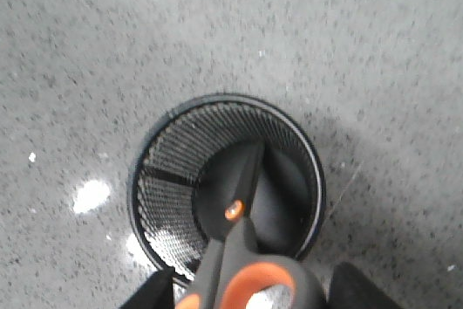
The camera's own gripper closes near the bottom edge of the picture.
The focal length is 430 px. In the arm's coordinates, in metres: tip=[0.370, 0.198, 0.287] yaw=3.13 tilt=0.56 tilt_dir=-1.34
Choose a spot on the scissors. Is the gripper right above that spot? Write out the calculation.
Scissors: pixel (232, 271)
Going straight down, the gripper lands at: (263, 293)
Gap right in the picture ≈ -0.011 m
Gap up in the picture ≈ 0.007 m
Picture right, in the arm's axes = (cos(yaw), sin(yaw)) = (cos(3.13), sin(3.13)) = (-1.000, 0.012)
Picture up, in the arm's axes = (-sin(yaw), cos(yaw)) = (-0.012, -1.000)
Move = gap right × picture right + gap up × picture up = -0.011 × (-1.000, 0.012) + 0.007 × (-0.012, -1.000) = (0.011, -0.007) m
New position = tip + move = (0.370, 0.198) + (0.011, -0.007) = (0.381, 0.191) m
Length of the move = √(0.011² + (-0.007)²) = 0.013 m
Lined up (within 0.02 m)? 0.013 < 0.02, so yes
